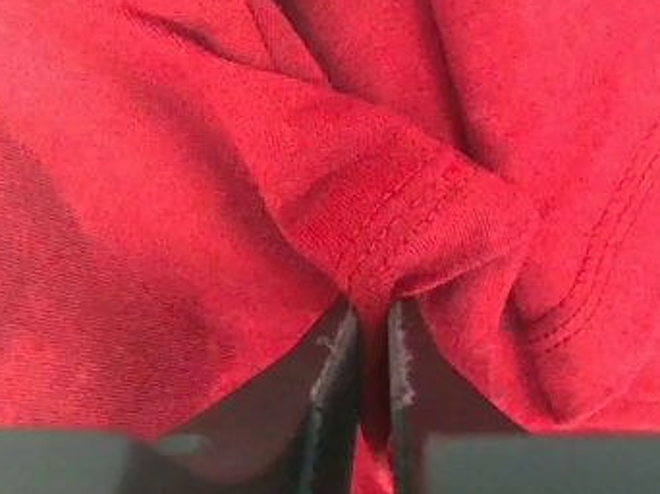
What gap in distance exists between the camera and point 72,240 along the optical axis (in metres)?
0.140

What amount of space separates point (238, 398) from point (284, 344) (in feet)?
0.185

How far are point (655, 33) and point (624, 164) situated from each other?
28mm

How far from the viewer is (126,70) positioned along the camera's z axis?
0.132m

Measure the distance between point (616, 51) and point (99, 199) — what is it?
4.16 inches

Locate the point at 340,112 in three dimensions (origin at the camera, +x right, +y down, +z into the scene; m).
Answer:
(0.002, -0.024, 0.136)

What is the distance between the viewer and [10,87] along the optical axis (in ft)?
0.428

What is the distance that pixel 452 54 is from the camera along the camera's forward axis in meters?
0.142

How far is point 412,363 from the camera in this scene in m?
0.104

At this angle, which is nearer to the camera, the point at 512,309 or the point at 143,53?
the point at 143,53

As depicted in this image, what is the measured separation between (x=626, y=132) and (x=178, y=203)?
9.2cm

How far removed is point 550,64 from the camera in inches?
5.64

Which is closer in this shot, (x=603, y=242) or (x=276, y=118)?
(x=276, y=118)

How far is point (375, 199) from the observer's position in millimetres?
138

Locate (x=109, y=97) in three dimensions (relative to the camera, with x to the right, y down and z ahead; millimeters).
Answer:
(-38, -26, 133)

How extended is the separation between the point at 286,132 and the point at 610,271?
75 millimetres

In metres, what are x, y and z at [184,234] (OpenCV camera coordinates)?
(-0.027, -0.002, 0.143)

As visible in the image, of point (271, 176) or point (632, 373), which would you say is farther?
point (632, 373)

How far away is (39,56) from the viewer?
0.424 feet

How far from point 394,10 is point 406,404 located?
8.4 cm

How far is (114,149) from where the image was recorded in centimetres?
13.6
